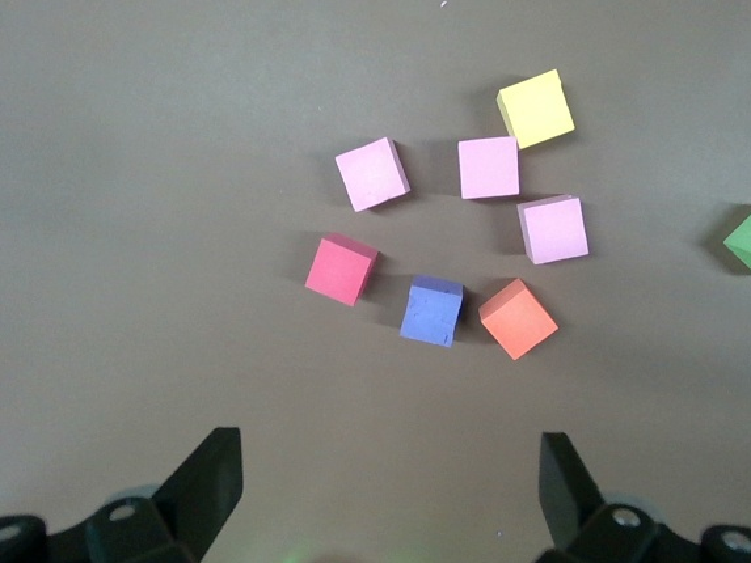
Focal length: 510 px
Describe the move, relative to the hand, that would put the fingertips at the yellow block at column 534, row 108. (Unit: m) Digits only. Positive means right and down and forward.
(+0.123, -0.194, +0.373)

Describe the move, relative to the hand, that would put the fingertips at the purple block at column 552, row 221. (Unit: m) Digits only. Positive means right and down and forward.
(+0.146, -0.077, +0.384)

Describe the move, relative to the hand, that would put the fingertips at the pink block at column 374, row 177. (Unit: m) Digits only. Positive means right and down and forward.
(-0.043, -0.125, +0.391)

